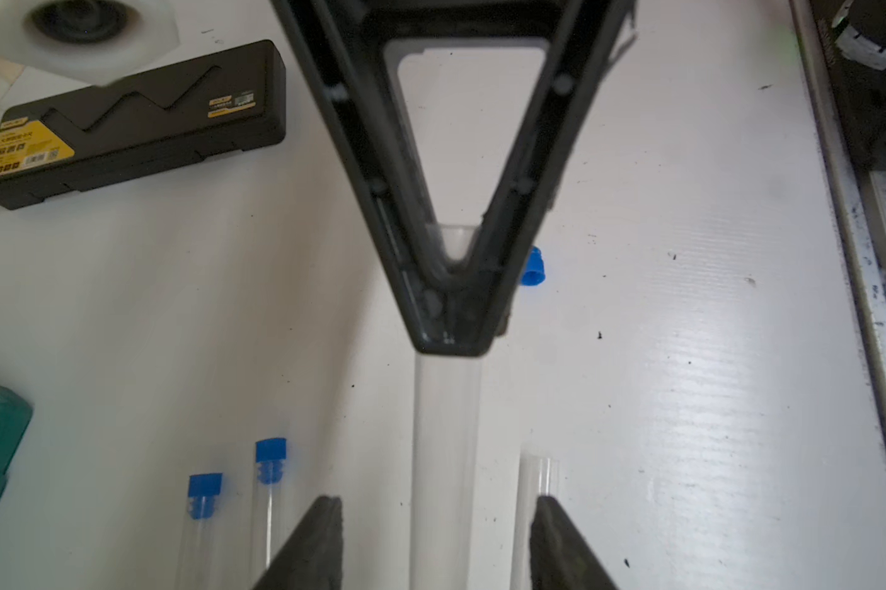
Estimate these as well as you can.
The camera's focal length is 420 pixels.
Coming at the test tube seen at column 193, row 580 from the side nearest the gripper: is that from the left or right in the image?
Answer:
right
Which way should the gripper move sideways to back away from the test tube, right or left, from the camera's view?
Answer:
right
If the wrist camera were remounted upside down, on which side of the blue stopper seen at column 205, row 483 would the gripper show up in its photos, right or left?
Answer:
left
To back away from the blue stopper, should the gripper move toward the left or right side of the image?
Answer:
right
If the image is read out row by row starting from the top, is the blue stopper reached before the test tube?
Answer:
yes
